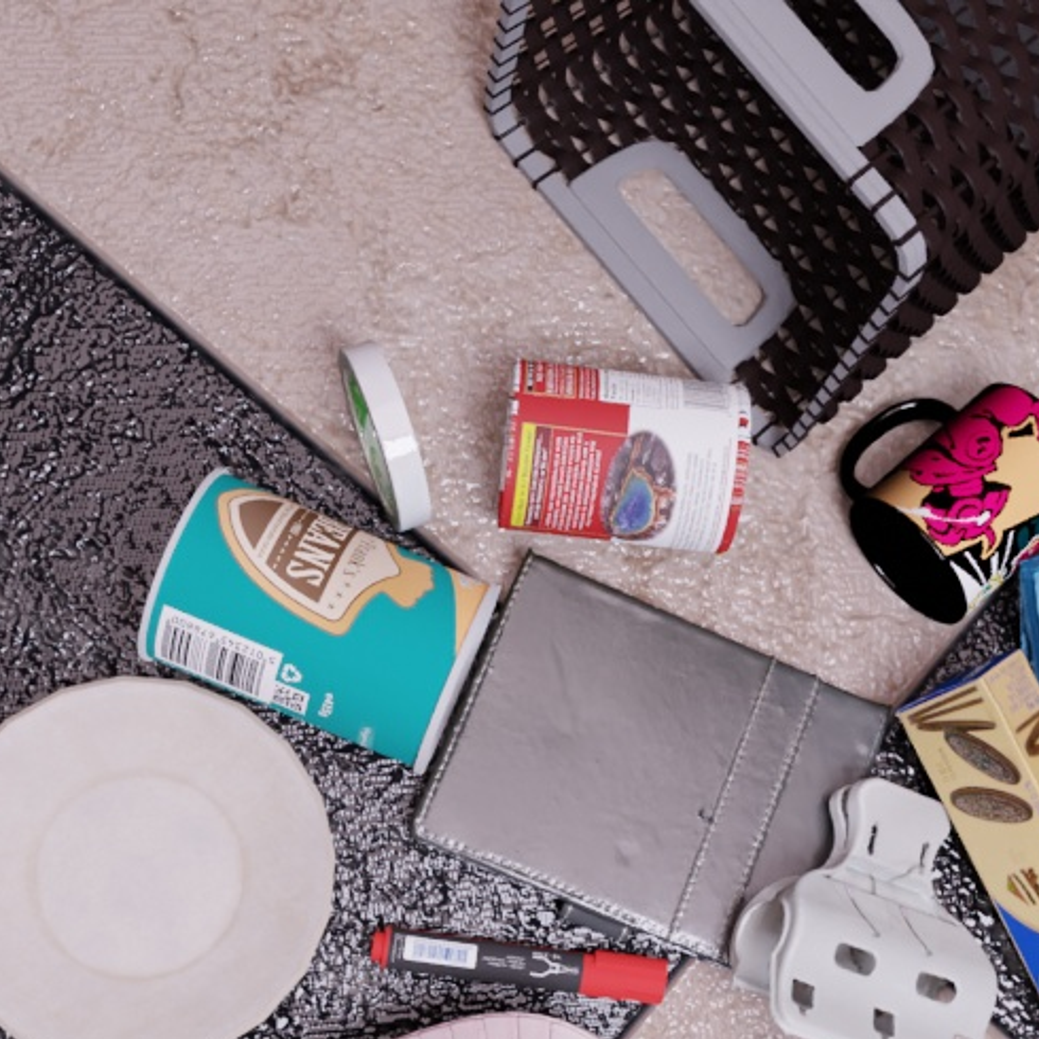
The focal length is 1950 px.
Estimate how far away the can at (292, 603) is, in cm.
93.7
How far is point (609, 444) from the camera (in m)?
0.936
